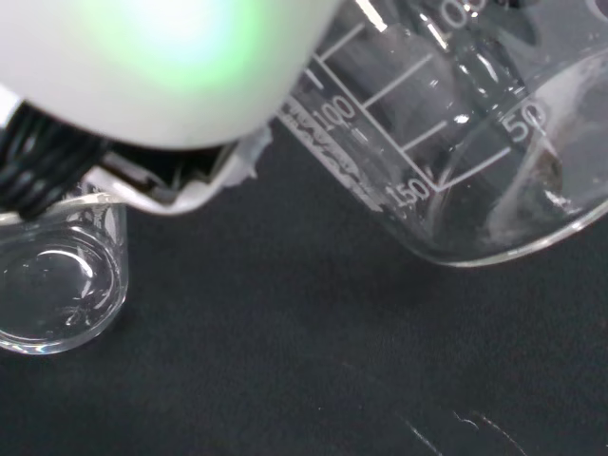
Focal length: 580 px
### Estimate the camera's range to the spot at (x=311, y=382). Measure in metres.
It's roughly 0.243 metres from the lens.

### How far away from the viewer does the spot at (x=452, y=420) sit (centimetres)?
Looks like 24.7 centimetres.

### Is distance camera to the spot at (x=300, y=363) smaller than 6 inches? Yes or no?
no

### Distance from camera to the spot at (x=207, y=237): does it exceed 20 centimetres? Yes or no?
yes

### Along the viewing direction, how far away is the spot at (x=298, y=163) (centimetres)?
Approximately 31.0 centimetres.

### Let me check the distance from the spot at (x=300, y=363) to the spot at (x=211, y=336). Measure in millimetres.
Approximately 39 millimetres.

